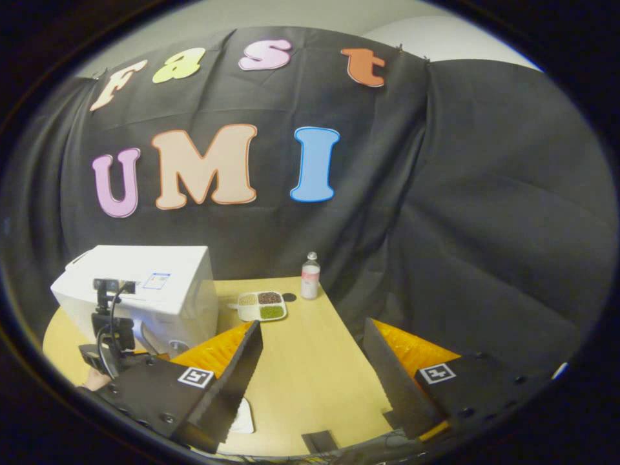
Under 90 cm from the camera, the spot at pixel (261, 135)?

Yep

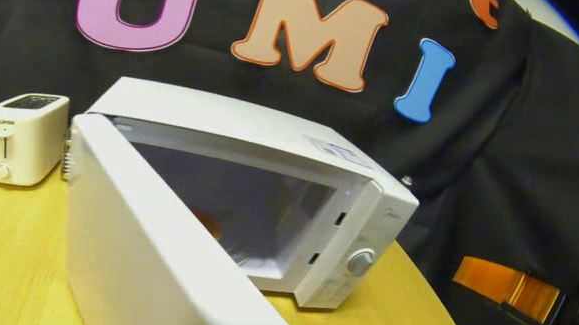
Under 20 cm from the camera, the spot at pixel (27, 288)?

Nope

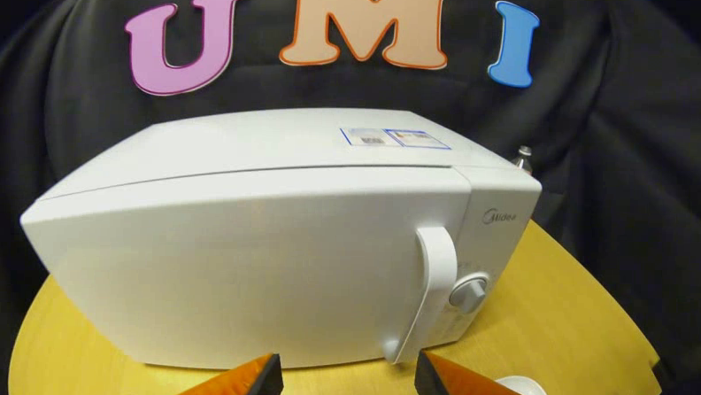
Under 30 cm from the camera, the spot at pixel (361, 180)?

Yep

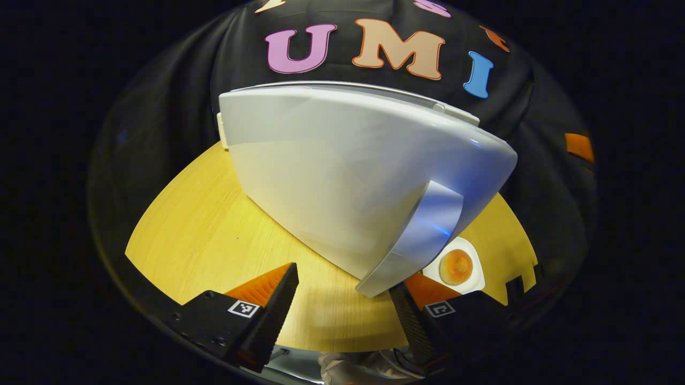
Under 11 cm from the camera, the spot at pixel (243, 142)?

Nope

